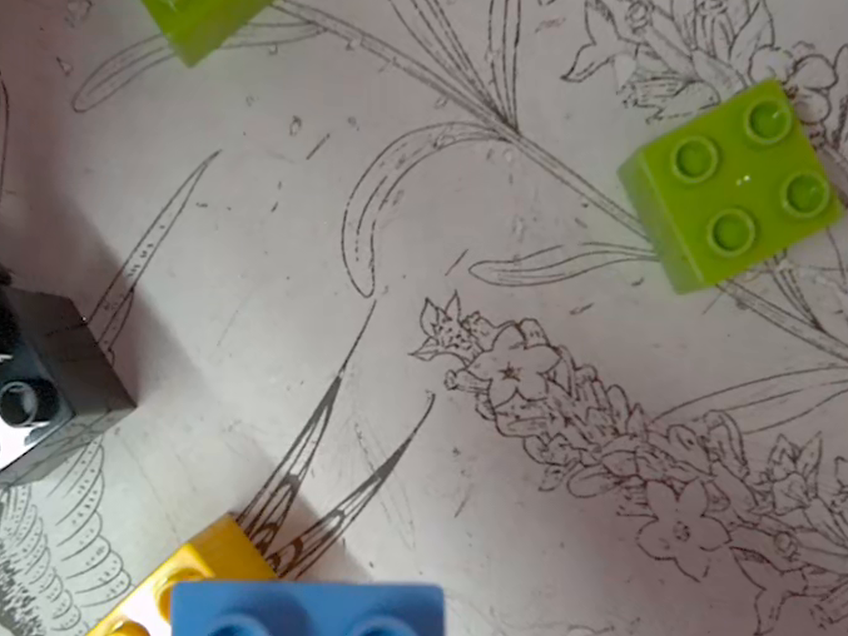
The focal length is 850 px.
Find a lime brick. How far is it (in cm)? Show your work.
Pixel: (728, 184)
Opposite edges: (694, 119), (764, 259)
Size in pixels = √((764 - 694)² + (259 - 119)²) = 157 px
Actual size ≈ 3.1 cm
Distance = focal length × actual size / size in pixels = 850 × 3.1 / 157 = 16.8 cm
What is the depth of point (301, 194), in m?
0.21
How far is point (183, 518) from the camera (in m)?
0.21
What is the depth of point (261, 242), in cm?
21.1
